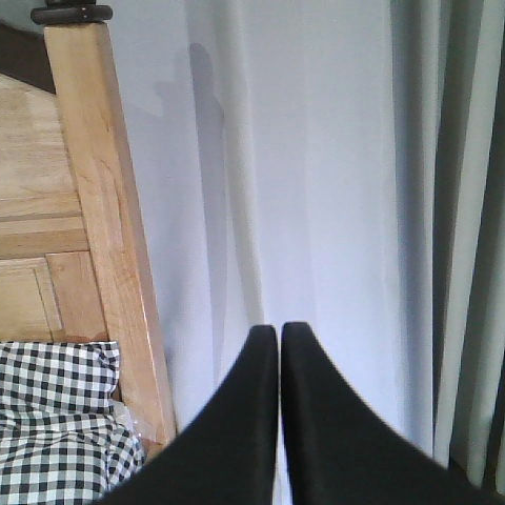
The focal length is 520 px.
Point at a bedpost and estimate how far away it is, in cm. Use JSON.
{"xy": [80, 47], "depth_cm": 60.7}
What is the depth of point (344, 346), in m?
0.869
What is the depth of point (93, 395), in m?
0.764
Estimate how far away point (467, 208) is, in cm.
90.1
